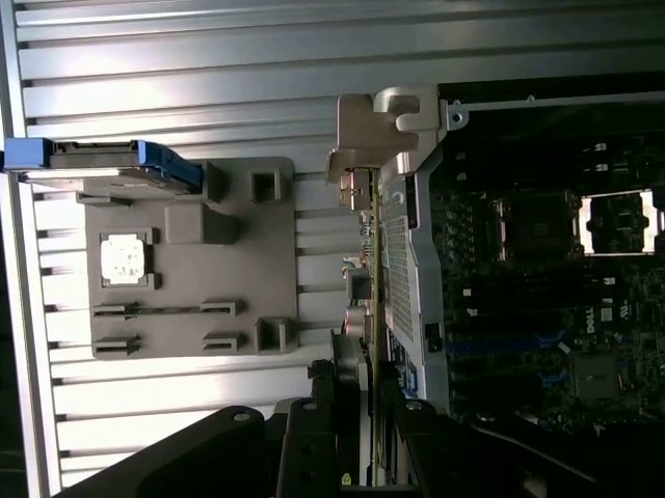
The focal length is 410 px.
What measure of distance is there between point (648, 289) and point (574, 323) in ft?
0.287

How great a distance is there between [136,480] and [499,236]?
407 millimetres

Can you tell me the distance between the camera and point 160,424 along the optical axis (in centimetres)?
44.2

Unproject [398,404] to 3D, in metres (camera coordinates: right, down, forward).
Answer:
(0.019, 0.042, 0.114)

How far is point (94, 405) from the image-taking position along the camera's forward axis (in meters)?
0.442

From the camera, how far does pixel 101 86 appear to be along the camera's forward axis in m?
0.432

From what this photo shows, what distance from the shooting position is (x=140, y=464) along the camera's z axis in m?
0.080

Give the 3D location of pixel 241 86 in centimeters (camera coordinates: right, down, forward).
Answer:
(-9.5, -17.8, 43.3)

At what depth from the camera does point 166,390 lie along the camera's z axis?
44.1cm

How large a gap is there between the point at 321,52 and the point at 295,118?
7.6cm

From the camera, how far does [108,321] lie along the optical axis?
0.428 meters

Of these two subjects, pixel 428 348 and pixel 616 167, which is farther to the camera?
pixel 616 167

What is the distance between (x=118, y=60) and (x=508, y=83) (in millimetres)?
392

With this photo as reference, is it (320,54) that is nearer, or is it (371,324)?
(371,324)

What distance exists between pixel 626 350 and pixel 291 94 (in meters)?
0.446

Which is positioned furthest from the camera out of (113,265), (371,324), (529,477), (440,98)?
(113,265)

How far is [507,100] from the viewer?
0.268 m

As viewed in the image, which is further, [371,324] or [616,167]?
[616,167]

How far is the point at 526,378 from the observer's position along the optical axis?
0.425 m

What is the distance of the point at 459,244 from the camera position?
1.376 feet

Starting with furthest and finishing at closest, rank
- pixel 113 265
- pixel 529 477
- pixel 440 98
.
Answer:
pixel 113 265, pixel 440 98, pixel 529 477

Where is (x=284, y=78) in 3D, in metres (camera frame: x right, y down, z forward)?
(-0.050, -0.187, 0.433)

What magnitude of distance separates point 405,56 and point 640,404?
1.467 ft
